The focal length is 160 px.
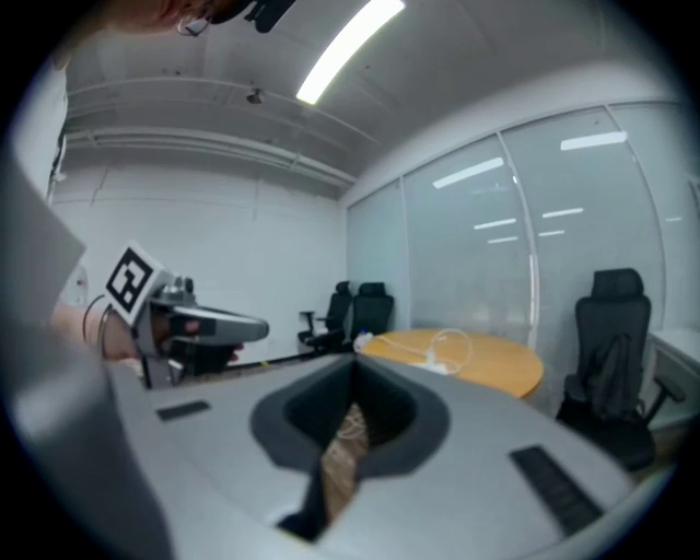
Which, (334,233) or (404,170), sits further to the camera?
(334,233)

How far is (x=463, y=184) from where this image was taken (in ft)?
3.870

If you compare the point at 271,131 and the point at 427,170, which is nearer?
the point at 427,170

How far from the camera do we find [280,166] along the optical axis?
1891 mm

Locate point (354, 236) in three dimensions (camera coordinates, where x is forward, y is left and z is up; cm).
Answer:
(237.9, -0.5, 57.2)

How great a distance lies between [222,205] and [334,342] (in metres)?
2.357

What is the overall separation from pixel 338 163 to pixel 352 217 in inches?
46.80

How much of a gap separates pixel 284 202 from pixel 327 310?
175.2 cm

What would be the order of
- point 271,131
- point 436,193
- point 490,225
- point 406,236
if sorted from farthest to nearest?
point 271,131, point 406,236, point 436,193, point 490,225

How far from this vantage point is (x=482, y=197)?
41.65 inches

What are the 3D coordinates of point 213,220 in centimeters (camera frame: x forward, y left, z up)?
(168.7, 181.9, 71.5)

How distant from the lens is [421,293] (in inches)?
60.01

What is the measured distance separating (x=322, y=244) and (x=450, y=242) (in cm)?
181.3

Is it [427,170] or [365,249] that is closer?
[427,170]

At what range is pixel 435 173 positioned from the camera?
4.528ft

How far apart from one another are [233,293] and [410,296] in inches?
82.70

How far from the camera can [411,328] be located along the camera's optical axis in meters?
1.593

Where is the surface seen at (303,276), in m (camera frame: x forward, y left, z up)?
(2.323, 0.740, -0.008)

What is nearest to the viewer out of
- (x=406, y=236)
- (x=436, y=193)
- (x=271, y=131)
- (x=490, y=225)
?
(x=490, y=225)

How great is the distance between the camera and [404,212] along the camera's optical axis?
5.560 ft

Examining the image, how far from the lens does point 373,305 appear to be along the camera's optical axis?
6.025ft

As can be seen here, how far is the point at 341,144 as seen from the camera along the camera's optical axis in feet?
7.334

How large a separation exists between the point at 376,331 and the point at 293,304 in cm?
122.8
